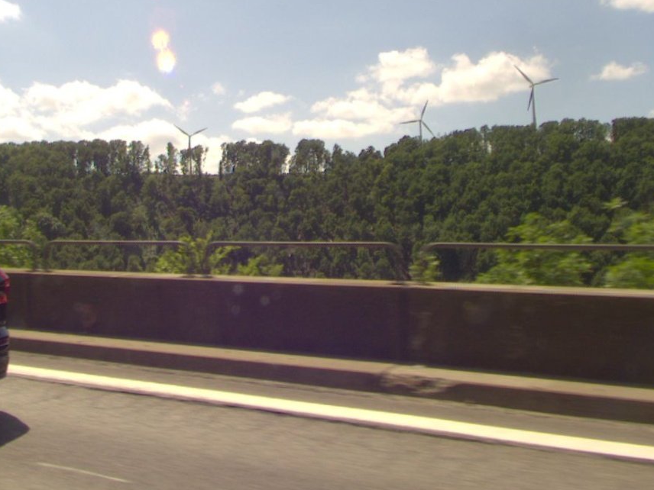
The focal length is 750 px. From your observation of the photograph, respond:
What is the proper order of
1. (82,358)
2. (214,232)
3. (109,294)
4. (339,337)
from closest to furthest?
(339,337) < (82,358) < (109,294) < (214,232)

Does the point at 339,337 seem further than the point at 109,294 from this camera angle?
No

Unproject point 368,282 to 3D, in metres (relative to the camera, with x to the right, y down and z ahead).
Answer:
(0.41, 0.37, 8.09)

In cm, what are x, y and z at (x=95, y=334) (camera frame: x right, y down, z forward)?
(-283, 106, 890)

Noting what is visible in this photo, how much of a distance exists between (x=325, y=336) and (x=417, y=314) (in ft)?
3.21

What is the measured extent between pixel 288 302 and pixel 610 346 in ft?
9.83

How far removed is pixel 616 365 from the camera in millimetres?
6727

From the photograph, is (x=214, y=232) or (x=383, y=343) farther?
(x=214, y=232)

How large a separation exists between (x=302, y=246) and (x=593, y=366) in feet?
9.69

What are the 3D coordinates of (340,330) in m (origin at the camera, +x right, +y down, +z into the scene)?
(0.10, 0.82, 7.69)

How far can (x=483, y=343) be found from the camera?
717cm

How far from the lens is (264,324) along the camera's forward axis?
7992 millimetres

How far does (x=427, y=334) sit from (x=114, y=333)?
378 centimetres

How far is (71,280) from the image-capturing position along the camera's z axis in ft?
29.8

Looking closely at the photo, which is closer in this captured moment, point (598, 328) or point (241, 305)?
point (598, 328)

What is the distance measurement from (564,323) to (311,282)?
2604 mm

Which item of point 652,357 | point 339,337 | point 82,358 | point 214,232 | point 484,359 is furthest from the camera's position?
point 214,232

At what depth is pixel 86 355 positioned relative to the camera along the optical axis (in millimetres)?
8157

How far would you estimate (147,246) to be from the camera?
8.75 metres

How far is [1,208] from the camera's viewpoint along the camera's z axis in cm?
1770

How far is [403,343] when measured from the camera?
293 inches

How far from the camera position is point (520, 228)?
17.9m

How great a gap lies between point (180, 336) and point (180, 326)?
0.35 ft
